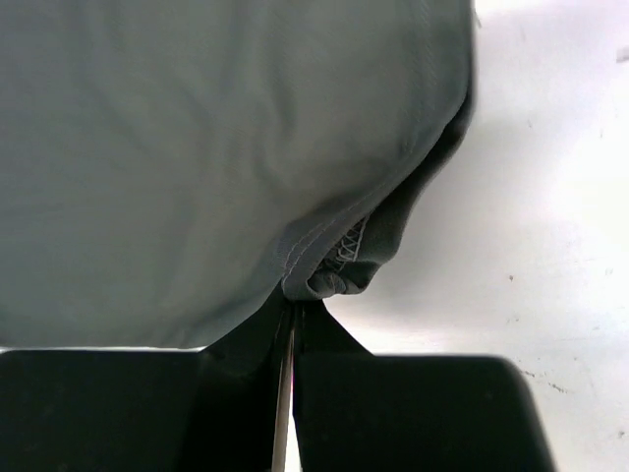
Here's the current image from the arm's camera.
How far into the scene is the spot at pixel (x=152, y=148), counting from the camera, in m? 0.19 m.
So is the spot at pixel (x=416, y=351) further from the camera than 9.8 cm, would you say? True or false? True.
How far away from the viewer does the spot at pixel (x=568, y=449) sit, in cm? 24 cm.
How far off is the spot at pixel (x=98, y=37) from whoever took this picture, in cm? 16 cm.
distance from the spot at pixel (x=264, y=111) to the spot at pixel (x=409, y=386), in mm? 153 mm.
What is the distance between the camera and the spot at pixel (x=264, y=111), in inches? 7 in.
